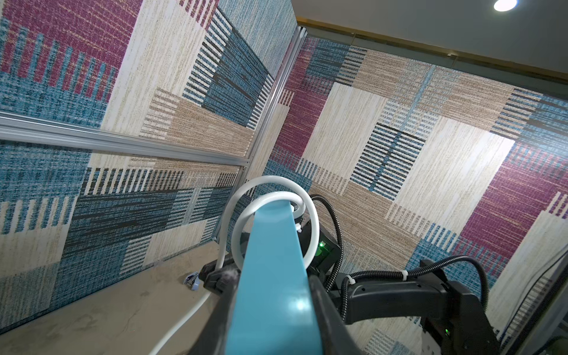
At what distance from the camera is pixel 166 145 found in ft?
1.60

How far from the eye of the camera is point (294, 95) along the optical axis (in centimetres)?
83.9

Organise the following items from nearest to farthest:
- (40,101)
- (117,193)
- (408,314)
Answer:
(40,101), (408,314), (117,193)

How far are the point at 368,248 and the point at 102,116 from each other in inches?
32.39

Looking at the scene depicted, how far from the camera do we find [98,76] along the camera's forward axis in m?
0.33

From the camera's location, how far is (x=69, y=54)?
0.936 ft

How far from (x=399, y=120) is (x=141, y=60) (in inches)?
29.60

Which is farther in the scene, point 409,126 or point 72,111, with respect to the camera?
point 409,126

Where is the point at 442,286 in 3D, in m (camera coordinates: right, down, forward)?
(0.290, 0.184, 0.342)

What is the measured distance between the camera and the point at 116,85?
358mm

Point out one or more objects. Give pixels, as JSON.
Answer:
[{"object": "white cord", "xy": [267, 179]}]

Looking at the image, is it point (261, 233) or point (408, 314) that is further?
point (408, 314)

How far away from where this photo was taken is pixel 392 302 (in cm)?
33.7

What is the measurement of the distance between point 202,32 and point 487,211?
36.61 inches

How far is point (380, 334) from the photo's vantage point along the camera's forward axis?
0.70m

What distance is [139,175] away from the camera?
486mm

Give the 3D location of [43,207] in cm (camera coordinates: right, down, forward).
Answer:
(-40.1, 5.7, 34.4)

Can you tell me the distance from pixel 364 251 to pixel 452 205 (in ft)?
1.01
